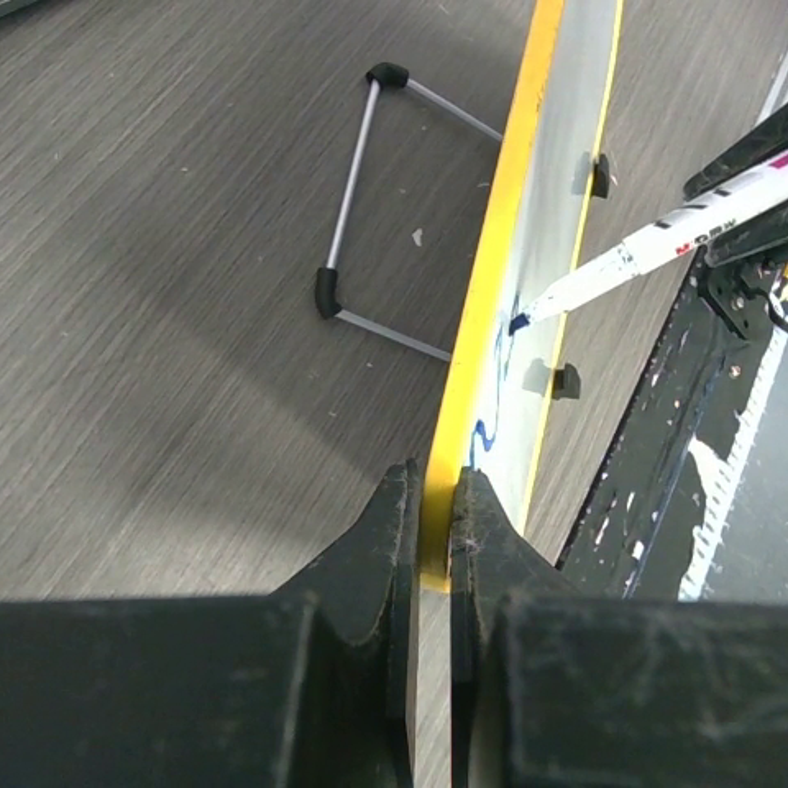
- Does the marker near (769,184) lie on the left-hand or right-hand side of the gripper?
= right
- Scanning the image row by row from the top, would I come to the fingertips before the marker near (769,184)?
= no
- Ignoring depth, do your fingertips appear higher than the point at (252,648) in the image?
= yes
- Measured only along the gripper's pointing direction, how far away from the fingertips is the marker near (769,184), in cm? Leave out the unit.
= 5.7
